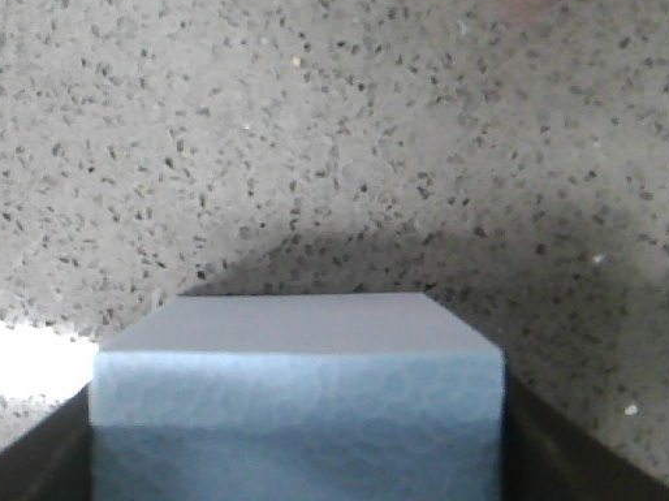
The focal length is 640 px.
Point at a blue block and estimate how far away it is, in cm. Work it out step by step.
Position in the image: (324, 422)
Endpoints: (93, 423), (500, 423)
Size in the image = 500 - 93 = 407 px
True size ≈ 5.8 cm
Depth = focal length · true size / size in the image = 640 · 5.8 / 407 = 9.1 cm
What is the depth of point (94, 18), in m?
0.151
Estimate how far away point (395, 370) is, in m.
0.094
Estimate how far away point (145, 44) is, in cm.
15.1
